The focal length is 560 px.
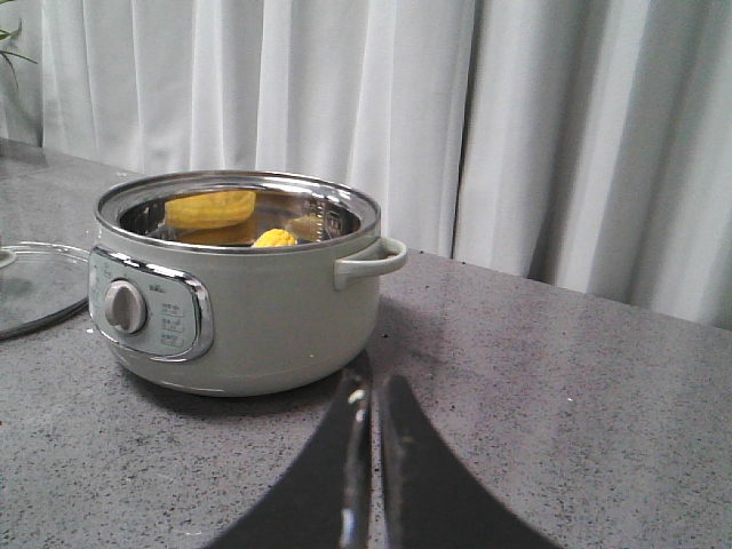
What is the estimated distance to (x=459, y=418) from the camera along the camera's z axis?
0.45 metres

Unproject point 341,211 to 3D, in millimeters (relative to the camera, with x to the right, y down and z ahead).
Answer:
(-29, -51, 557)

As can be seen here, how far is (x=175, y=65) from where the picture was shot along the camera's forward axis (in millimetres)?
1002

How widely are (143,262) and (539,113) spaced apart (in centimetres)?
49.7

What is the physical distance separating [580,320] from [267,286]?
0.39 metres

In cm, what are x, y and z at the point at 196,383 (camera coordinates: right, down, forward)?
(-13.1, 9.1, 42.4)

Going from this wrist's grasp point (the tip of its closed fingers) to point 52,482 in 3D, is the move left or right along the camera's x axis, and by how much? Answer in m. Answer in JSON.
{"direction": "left", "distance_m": 0.201}

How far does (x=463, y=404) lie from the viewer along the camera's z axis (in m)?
0.47

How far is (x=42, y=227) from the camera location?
779mm

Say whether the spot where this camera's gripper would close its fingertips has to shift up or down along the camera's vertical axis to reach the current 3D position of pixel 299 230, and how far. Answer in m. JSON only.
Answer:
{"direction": "up", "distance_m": 0.066}

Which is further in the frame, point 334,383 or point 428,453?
point 334,383

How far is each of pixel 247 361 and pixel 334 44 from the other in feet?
1.88

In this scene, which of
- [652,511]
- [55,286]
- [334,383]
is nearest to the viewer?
[652,511]

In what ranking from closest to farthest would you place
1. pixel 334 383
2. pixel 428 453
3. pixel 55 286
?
pixel 428 453 → pixel 334 383 → pixel 55 286

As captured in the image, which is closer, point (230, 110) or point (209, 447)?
point (209, 447)

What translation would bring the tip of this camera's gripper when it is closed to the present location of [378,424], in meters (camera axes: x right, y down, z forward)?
(0.005, 0.088, 0.298)

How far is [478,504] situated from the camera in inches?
2.74

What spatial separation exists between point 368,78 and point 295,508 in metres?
0.78

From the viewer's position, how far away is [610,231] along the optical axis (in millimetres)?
687

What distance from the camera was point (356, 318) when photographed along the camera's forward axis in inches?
18.09

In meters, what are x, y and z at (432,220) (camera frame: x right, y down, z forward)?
(0.088, -0.060, 0.785)

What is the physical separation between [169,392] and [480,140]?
0.49 metres

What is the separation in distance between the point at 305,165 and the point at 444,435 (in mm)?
581

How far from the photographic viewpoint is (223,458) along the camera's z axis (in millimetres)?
387

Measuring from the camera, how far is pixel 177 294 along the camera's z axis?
0.40 meters

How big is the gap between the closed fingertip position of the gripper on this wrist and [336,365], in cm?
35.2

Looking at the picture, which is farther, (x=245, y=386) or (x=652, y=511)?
(x=245, y=386)
